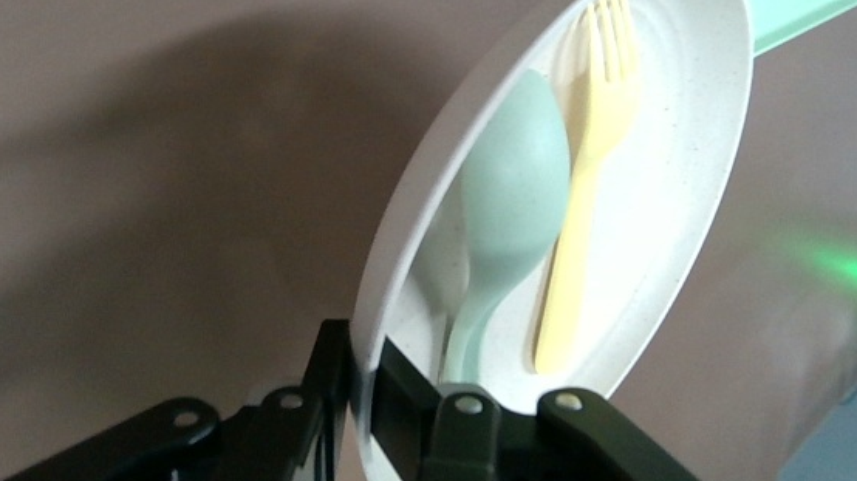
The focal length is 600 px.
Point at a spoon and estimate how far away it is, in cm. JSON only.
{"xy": [514, 169], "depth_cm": 16.5}
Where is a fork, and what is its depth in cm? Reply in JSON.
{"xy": [614, 56], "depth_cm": 18.9}
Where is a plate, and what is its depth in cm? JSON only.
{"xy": [665, 175], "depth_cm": 23.8}
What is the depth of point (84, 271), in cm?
21.2
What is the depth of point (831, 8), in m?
0.468
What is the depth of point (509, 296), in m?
0.215
